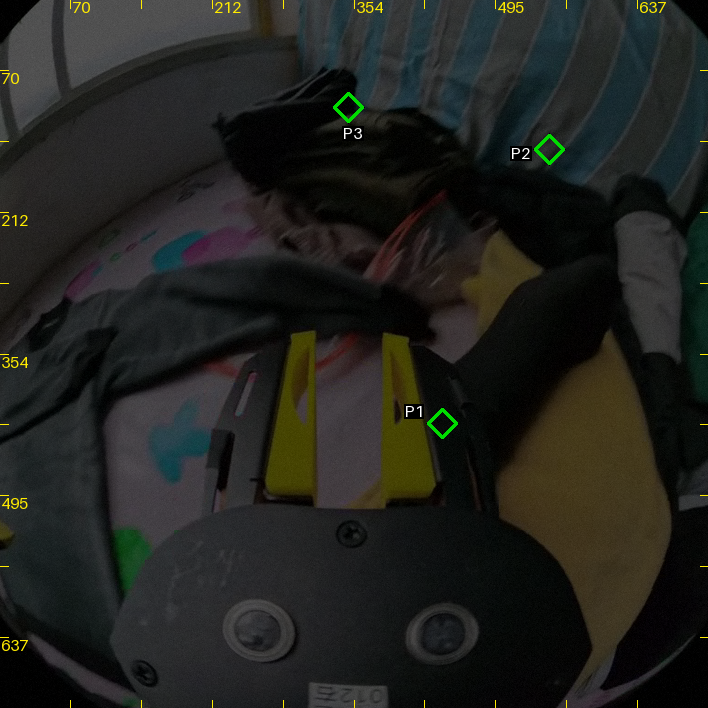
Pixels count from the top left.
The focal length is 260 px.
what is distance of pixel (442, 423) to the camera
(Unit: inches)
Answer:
3.0 in
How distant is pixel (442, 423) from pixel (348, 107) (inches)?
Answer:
21.9 in
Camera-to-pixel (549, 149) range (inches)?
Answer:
12.7 in
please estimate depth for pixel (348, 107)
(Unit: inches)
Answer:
13.8 in
